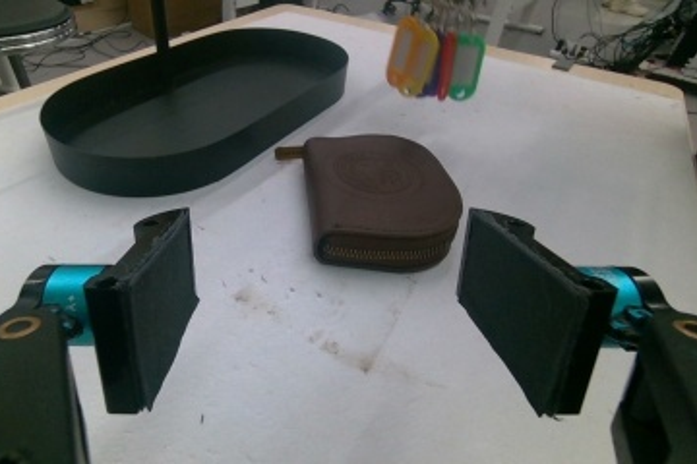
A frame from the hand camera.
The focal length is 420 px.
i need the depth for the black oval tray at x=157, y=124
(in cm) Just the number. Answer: 34.4
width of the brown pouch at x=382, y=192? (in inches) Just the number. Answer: 3.4
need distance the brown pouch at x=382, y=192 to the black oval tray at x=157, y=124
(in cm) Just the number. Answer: 20.3
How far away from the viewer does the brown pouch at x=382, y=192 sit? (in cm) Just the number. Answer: 24.0
